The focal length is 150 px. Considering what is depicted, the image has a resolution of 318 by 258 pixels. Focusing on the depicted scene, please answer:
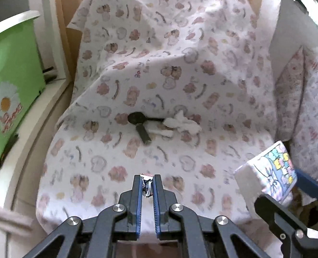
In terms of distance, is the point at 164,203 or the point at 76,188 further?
the point at 76,188

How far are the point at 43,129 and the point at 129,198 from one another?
381mm

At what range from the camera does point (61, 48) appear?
346mm

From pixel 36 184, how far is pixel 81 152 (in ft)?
0.600

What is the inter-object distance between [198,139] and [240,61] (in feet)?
0.703

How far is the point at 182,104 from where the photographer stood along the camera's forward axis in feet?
1.028

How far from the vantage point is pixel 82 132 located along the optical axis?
11.64 inches

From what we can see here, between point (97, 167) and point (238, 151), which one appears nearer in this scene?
point (97, 167)

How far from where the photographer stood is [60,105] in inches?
15.65

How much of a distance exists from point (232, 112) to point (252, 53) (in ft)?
0.575

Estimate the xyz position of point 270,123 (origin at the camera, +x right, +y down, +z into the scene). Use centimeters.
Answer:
(34.5, -2.6, 35.8)

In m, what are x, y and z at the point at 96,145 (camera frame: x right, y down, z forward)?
(-0.128, 0.032, 0.280)

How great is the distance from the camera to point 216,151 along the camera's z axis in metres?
0.301

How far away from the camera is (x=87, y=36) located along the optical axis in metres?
0.323

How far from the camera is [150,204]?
0.215m

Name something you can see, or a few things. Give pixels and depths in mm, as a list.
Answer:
- small crumpled wrapper (146, 182): 108 mm
- printed sheet (169, 65): 246 mm
- crumpled white tissue (181, 124): 319 mm

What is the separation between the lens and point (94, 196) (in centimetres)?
21.2

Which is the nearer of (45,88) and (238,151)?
(238,151)
